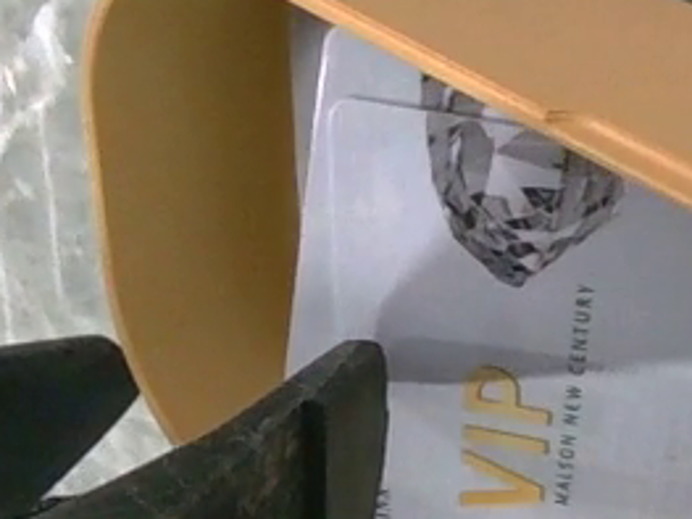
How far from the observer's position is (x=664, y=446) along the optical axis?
146mm

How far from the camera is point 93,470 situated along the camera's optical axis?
14.60 inches

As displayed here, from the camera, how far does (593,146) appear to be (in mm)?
107

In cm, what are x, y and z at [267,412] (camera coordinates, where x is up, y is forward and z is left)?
(-1.5, 12.1, 0.7)

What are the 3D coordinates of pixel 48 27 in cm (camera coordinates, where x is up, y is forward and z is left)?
(5.2, 27.2, 6.3)

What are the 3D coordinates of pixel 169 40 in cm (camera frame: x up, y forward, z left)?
(3.1, 16.8, 2.3)

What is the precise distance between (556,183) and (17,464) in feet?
0.391

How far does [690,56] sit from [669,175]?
0.98 inches

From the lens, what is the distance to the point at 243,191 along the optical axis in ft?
0.632

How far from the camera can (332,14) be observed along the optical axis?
4.97 inches

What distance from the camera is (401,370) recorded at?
0.156 m

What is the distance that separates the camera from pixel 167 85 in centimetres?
17.4

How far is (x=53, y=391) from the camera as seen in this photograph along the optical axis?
8.21 inches

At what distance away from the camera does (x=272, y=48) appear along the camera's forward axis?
0.581 feet

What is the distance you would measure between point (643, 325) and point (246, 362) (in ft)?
0.284
